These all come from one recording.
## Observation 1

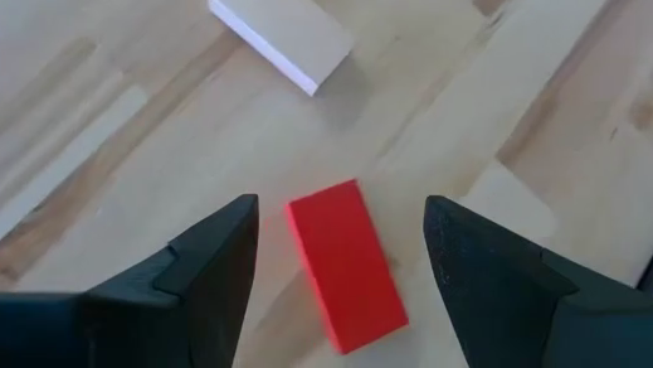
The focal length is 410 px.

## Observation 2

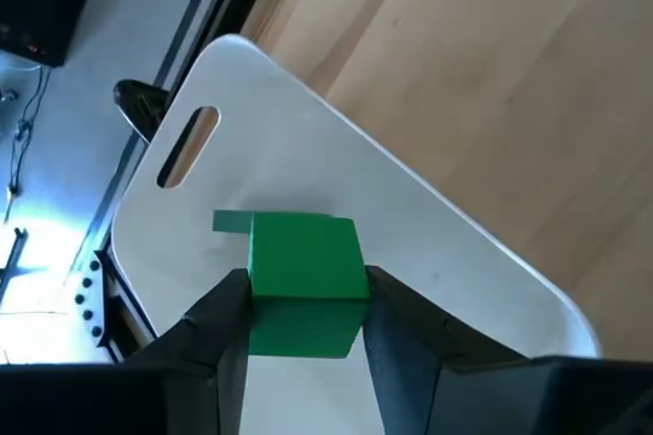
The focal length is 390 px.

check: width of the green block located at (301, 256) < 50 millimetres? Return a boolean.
True
